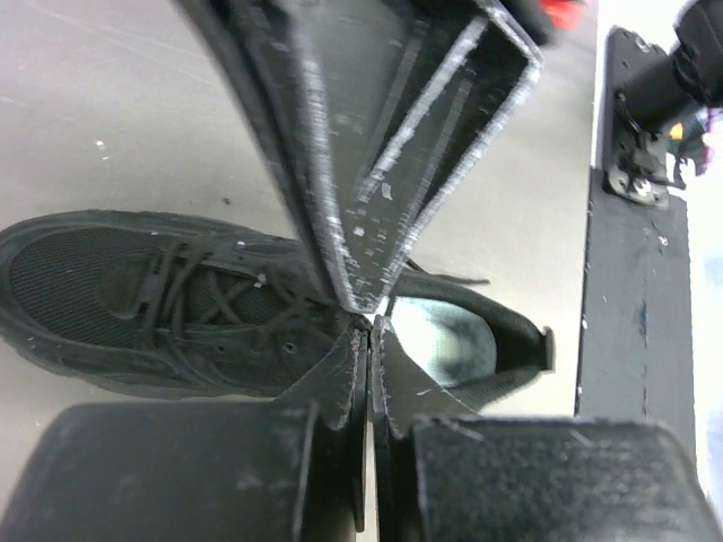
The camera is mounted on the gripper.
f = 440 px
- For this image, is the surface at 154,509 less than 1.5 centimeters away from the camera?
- no
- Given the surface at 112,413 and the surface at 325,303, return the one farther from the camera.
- Between the surface at 325,303 and the surface at 112,413, the one that lies farther from the camera is the surface at 325,303.
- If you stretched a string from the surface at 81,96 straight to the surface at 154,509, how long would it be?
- The real-world distance between the surface at 81,96 and the surface at 154,509 is approximately 32.6 centimeters.
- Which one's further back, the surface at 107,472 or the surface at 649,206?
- Of the pair the surface at 107,472 and the surface at 649,206, the one farther out is the surface at 649,206.
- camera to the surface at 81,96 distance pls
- Relative to the camera, the surface at 81,96 sits at a depth of 27.8 centimeters.
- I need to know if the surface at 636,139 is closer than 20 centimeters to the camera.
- no
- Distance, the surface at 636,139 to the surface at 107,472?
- The straight-line distance between the surface at 636,139 and the surface at 107,472 is 49.7 centimeters.
